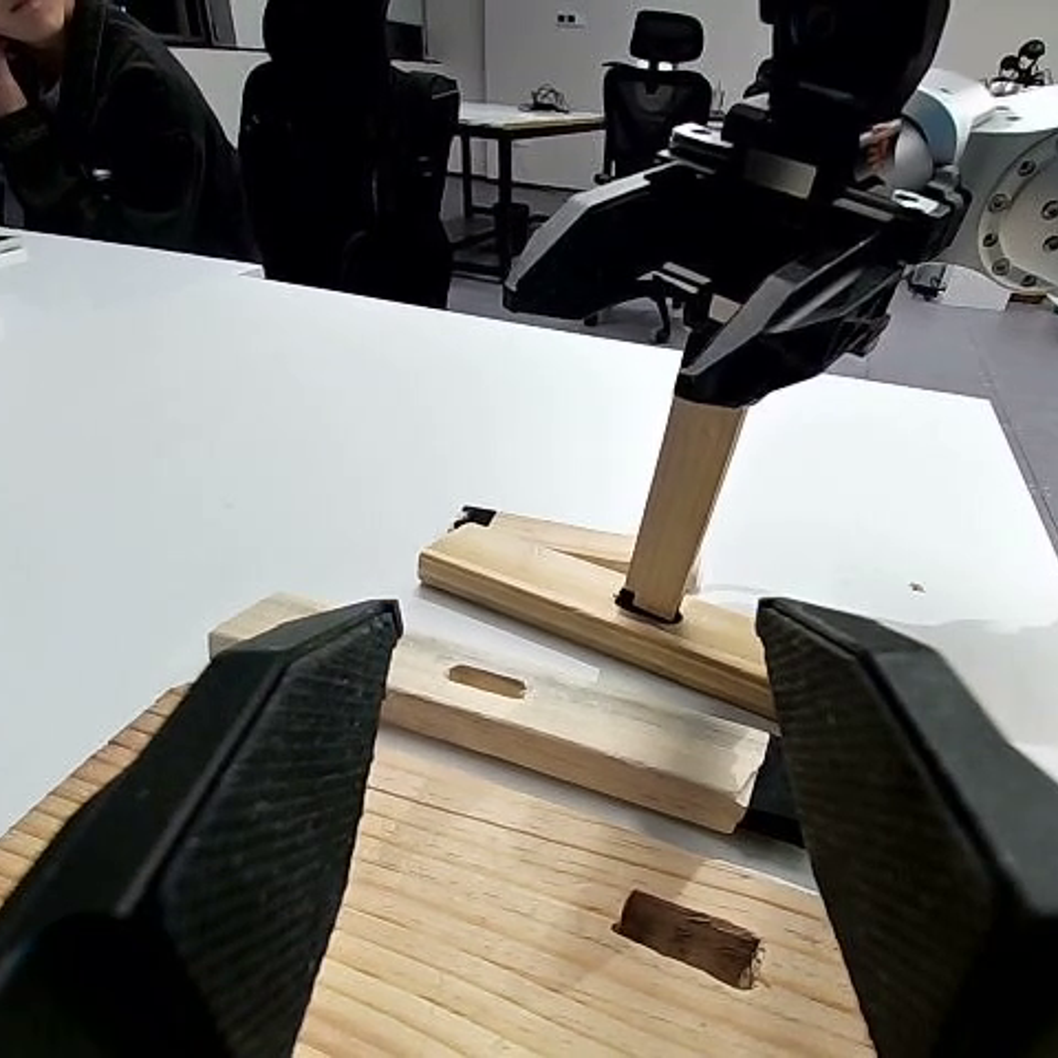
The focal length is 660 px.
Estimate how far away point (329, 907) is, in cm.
7.7
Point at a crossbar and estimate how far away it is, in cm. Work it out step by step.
Location: (682, 508)
Endpoints: (646, 498), (710, 516)
Apparent span = sqrt((710 - 646)**2 + (516 - 498)**2) = 66 px
True span ~ 2.6 cm
Depth = focal length * true span / apparent span = 660 * 2.6 / 66 = 26.0 cm
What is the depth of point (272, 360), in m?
0.545
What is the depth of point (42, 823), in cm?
18.9
